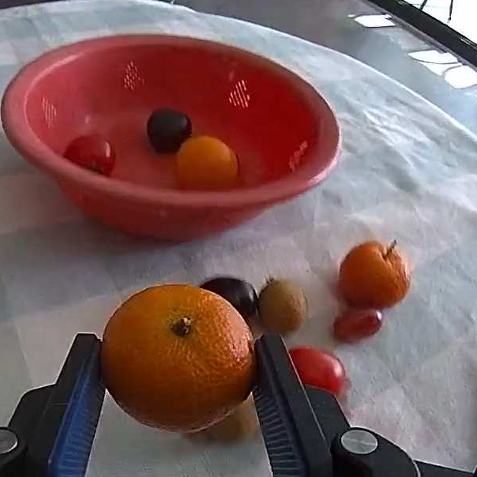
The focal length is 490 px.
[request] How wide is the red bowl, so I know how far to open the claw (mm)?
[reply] about 182 millimetres
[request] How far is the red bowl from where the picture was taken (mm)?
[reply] about 360 millimetres
